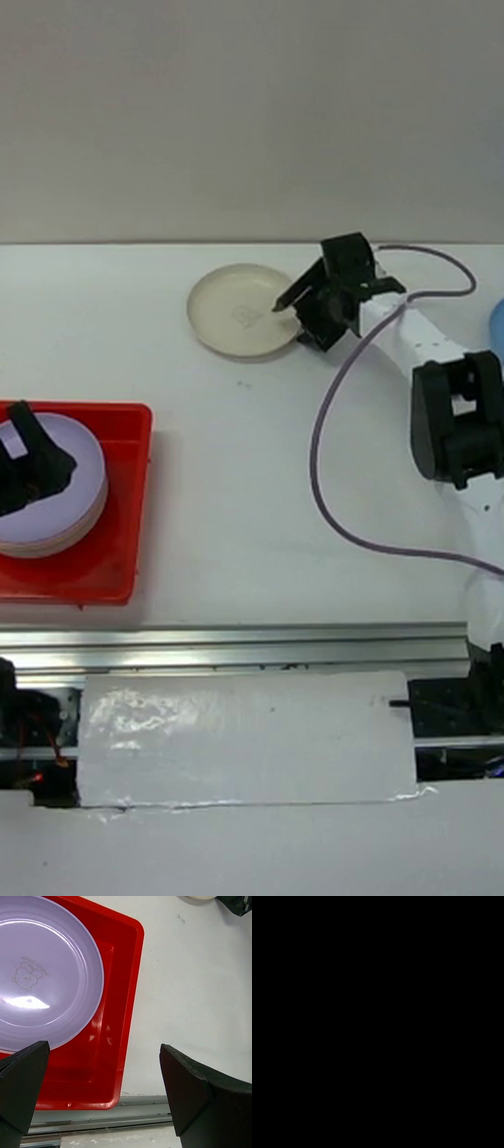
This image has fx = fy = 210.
Depth to the purple plate at 23,975, please. Answer in millimeters.
roughly 265 mm
Depth to the red plastic bin at 119,996, please. Answer in millimeters.
roughly 334 mm
Depth to the spot at pixel 95,1064, please. Answer in millimeters.
roughly 362 mm
Depth to the spot at pixel 88,910, please. Answer in millimeters.
roughly 287 mm
Depth to the spot at pixel 90,1075, please. Answer in millimeters.
roughly 359 mm
Depth to the spot at pixel 240,950, please. Answer in millimeters.
roughly 550 mm
Distance of the spot at pixel 94,1126 from the lens, in millimeters?
roughly 381 mm
